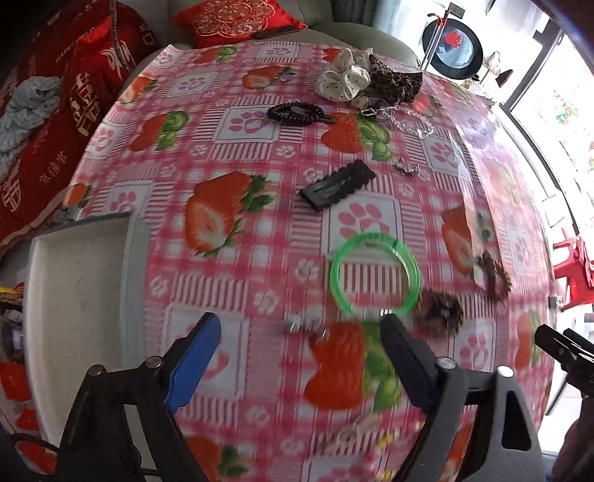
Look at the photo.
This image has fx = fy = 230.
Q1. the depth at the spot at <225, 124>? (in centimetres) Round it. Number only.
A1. 23

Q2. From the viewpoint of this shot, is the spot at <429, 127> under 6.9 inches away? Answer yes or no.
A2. no

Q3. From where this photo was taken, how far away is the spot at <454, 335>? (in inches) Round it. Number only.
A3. 7

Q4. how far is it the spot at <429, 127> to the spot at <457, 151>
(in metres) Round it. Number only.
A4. 0.05

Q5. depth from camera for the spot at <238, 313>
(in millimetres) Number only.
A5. 169

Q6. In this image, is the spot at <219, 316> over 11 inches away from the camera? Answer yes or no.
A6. no

